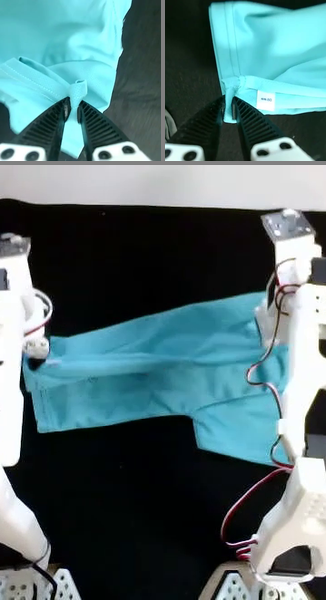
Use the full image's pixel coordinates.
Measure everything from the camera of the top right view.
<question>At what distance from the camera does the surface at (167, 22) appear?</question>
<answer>15.7 centimeters</answer>
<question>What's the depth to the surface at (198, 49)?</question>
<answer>16.7 centimeters</answer>
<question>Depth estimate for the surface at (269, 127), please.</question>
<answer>9.2 centimeters</answer>
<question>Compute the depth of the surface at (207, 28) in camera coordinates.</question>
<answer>15.9 centimeters</answer>
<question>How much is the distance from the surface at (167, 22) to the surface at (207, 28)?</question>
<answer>4.1 centimeters</answer>
